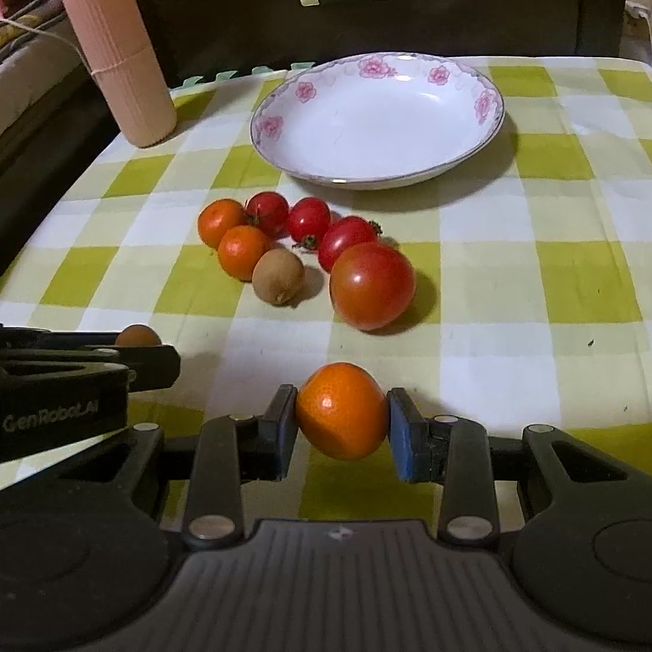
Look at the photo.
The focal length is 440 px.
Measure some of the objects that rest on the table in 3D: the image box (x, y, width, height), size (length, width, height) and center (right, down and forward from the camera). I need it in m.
1. red tomato: [329, 241, 87, 90]; [0.038, 0.031, 0.036]; [0.023, -0.014, 0.208] m

